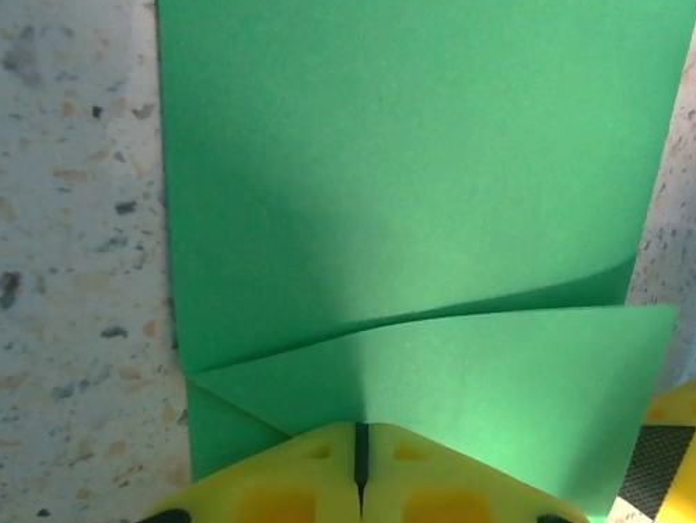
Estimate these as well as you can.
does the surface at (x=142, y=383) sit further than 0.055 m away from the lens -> yes
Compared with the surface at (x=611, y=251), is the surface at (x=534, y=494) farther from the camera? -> no
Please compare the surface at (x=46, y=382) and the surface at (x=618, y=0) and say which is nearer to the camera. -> That would be the surface at (x=46, y=382).
